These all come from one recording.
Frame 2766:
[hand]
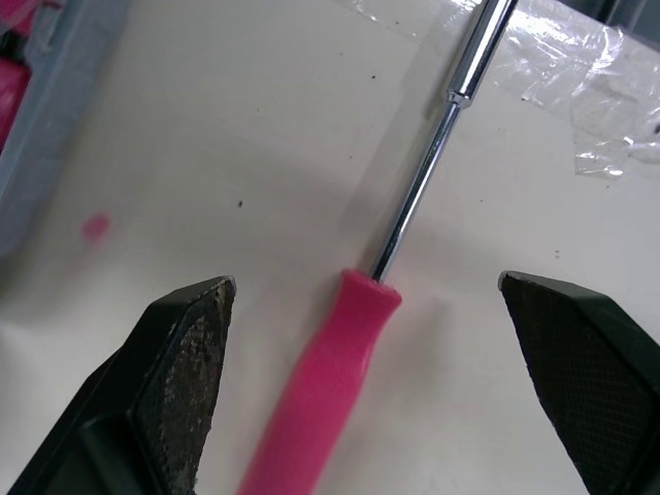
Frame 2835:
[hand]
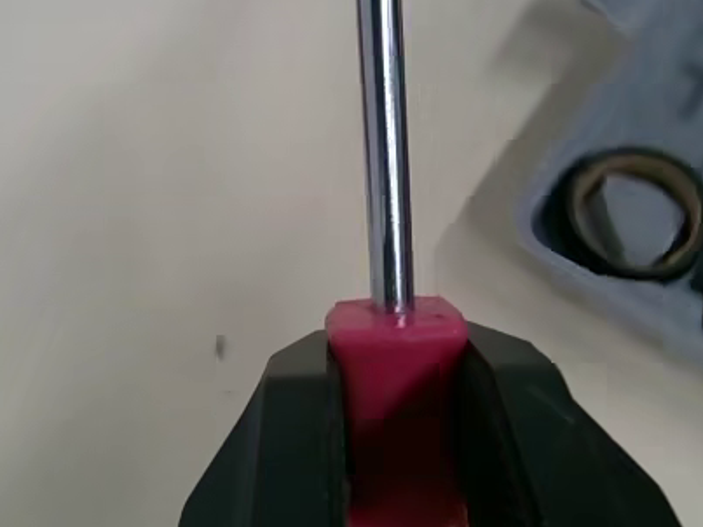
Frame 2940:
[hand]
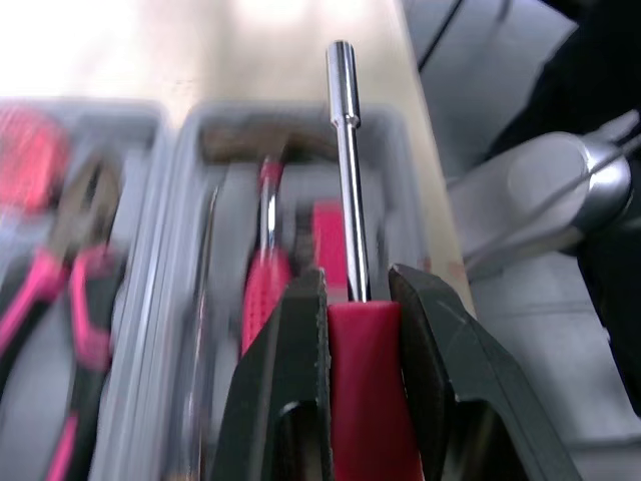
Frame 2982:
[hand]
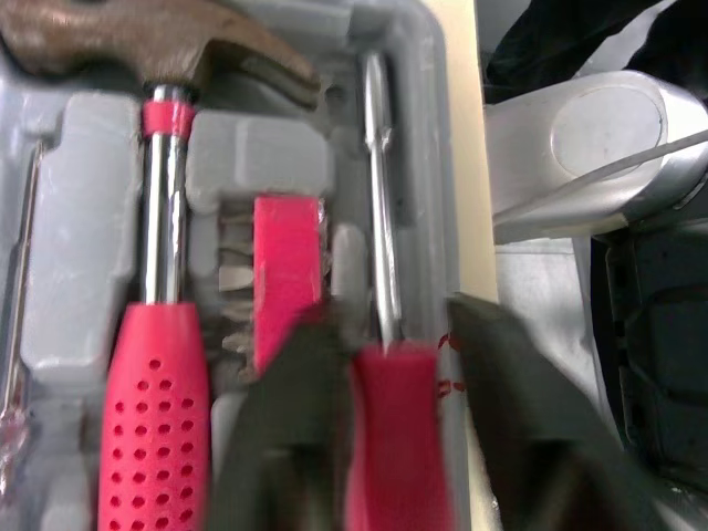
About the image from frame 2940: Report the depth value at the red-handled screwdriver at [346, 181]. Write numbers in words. four inches
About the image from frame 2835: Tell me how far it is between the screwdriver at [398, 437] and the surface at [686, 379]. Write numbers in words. five inches
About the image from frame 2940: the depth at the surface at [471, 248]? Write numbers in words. fourteen inches
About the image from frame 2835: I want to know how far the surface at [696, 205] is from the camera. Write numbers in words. seven inches
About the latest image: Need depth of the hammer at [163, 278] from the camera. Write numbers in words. four inches
